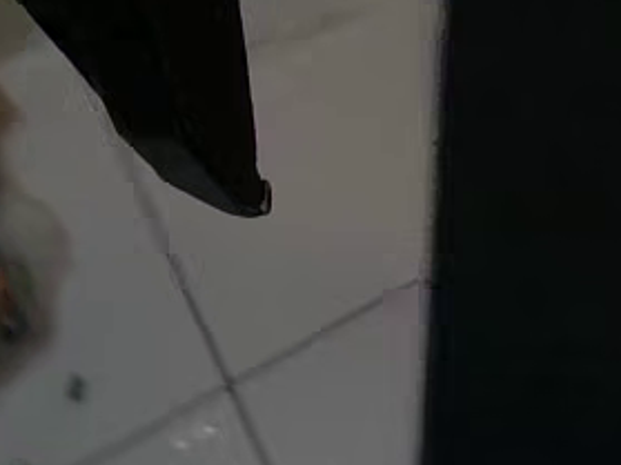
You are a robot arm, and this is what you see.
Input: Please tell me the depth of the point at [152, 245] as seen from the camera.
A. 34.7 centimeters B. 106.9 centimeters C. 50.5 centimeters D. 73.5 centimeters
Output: D
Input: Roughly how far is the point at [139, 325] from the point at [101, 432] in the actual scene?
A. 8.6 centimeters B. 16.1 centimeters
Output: A
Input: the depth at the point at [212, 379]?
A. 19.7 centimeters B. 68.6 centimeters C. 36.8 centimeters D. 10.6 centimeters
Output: B
